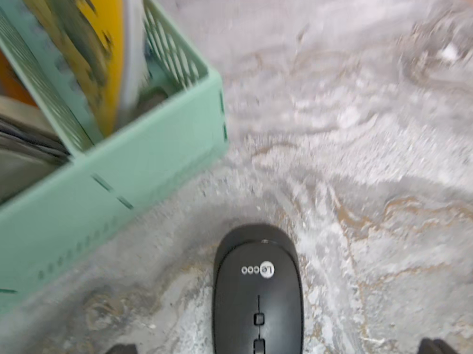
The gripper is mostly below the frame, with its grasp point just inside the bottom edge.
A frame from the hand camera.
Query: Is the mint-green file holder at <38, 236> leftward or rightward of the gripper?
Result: left
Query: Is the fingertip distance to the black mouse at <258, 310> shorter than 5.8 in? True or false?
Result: true
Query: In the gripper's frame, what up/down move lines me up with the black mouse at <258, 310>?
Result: down: 2.8 in
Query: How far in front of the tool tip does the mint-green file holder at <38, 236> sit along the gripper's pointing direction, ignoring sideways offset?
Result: about 2.7 in
